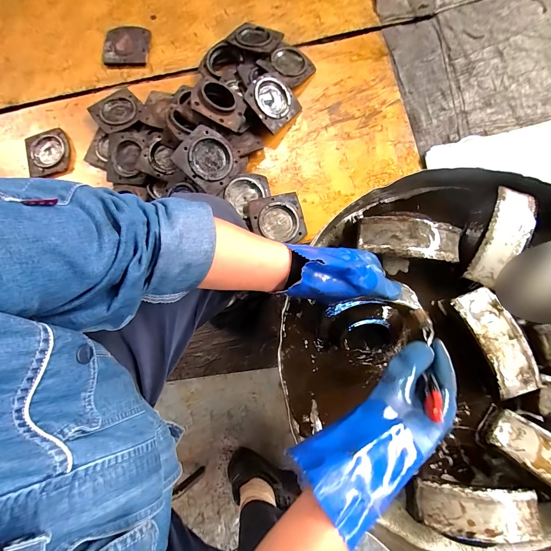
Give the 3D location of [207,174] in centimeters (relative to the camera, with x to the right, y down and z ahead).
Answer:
(-20.3, -30.2, 88.5)

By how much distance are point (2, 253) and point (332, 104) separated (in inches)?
44.38

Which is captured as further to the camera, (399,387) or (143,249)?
(399,387)

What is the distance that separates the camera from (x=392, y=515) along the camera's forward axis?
45.7 cm

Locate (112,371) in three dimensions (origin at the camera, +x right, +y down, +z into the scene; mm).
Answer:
(-164, 97, 293)

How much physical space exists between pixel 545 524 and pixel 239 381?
0.631 meters

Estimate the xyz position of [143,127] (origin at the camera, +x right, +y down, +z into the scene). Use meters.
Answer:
(-0.507, -0.569, 1.131)

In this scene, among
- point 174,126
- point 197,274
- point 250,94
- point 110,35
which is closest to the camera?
point 197,274

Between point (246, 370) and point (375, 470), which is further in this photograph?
point (246, 370)

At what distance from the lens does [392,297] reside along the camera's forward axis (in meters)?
0.437

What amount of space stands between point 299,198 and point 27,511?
0.901 metres

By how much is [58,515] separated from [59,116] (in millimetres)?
1582

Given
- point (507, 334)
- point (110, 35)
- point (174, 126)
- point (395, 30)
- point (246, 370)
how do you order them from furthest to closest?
point (110, 35)
point (395, 30)
point (174, 126)
point (246, 370)
point (507, 334)

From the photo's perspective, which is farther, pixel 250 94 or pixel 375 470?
pixel 250 94

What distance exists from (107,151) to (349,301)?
1109 millimetres

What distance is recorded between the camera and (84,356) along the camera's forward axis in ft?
0.810

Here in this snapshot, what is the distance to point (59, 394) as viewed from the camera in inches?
8.88

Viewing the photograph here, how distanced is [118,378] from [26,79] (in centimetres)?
178.7

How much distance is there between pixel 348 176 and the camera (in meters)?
0.968

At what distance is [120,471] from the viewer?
9.36 inches

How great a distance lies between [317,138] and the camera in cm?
102.8

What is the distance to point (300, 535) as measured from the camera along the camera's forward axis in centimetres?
26.4

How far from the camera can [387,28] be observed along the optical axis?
1.124 meters
